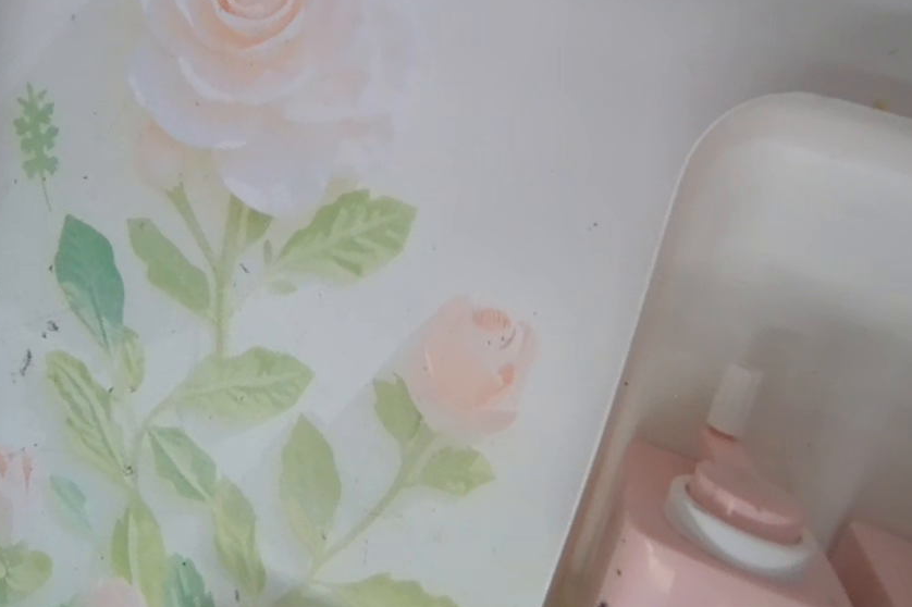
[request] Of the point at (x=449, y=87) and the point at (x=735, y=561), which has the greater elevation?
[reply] the point at (x=735, y=561)
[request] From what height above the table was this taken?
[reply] around 25.3 cm
